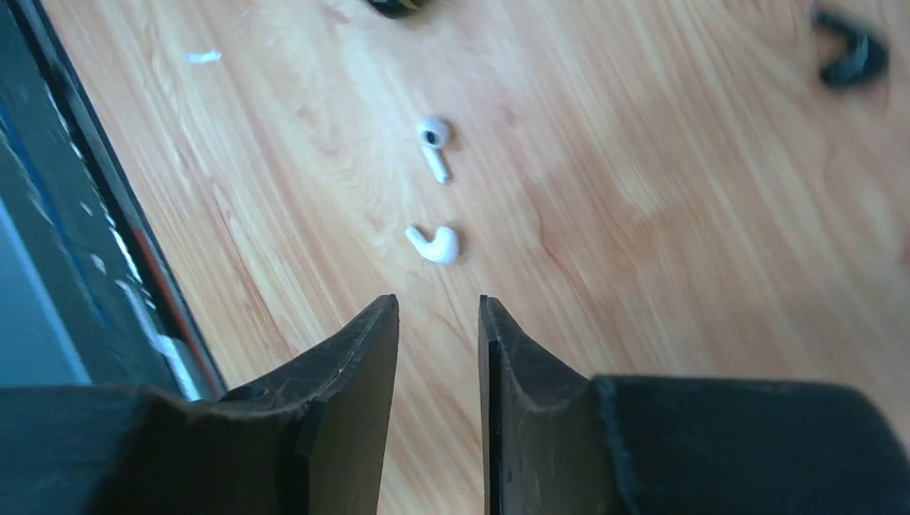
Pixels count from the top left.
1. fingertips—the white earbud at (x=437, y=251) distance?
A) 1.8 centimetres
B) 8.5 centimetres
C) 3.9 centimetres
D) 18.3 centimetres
B) 8.5 centimetres
